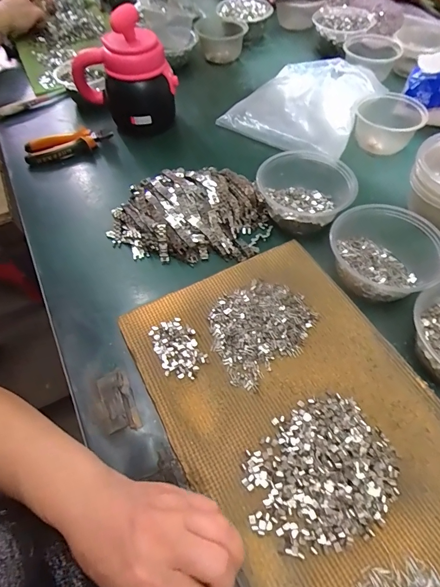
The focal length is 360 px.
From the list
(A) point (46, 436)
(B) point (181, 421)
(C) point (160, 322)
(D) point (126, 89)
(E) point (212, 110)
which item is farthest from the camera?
(E) point (212, 110)

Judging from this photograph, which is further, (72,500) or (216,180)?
(216,180)

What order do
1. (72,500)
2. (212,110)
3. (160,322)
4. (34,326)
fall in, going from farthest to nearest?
(34,326) → (212,110) → (160,322) → (72,500)

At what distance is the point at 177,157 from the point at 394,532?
0.654 metres

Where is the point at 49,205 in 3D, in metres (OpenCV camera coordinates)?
(-0.269, -0.140, 0.567)

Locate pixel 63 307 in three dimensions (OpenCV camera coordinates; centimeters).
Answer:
(-19.9, 1.8, 45.8)

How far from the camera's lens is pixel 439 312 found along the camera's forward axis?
41.5 centimetres

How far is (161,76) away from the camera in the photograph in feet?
1.921

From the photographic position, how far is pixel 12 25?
792 millimetres

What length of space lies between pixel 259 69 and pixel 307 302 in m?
0.608

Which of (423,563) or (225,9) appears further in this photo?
(225,9)

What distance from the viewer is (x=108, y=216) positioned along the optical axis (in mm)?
539

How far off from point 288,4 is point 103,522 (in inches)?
42.19

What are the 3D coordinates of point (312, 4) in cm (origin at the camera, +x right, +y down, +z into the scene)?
(22.4, -70.1, 87.2)

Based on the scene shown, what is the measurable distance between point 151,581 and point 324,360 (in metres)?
0.261

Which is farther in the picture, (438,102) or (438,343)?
(438,102)

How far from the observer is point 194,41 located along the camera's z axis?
778mm

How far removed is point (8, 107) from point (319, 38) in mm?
692

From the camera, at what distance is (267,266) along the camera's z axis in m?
0.481

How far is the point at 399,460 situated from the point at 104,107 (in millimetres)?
708

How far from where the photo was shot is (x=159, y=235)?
488 millimetres

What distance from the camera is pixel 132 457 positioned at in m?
0.352

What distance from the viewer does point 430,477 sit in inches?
13.33
